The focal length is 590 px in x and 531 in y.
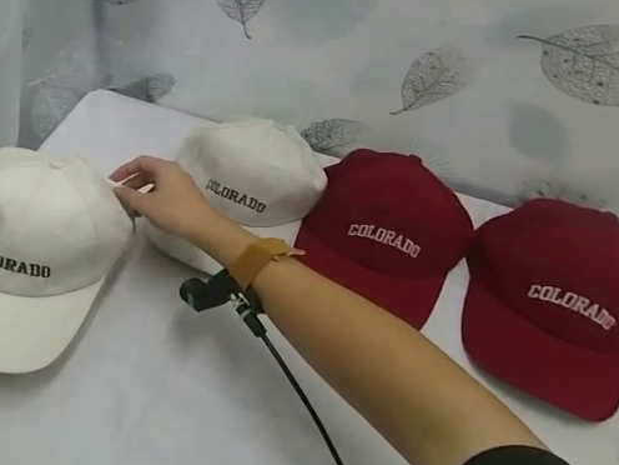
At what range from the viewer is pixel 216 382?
617 mm

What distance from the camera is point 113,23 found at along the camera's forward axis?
0.73 metres

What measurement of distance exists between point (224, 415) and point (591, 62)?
55.1cm

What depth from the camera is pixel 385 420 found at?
1.529 feet

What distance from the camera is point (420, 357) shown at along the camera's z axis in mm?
458

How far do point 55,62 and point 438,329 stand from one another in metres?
0.60

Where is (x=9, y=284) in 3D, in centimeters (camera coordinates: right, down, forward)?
(-27.4, 5.7, 51.5)

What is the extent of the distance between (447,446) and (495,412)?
39 mm

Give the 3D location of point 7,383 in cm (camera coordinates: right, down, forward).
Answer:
(-30.6, 17.5, 58.4)

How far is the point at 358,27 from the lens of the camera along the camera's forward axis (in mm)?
686

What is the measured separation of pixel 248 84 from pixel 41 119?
0.995ft

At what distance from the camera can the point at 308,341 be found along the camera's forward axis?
0.50 meters

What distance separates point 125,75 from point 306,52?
0.897 feet

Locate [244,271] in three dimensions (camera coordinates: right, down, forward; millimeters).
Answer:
(-56, 37, 524)

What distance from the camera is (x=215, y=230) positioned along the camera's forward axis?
543 millimetres

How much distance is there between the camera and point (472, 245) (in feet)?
2.49

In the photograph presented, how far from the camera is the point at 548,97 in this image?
2.386ft
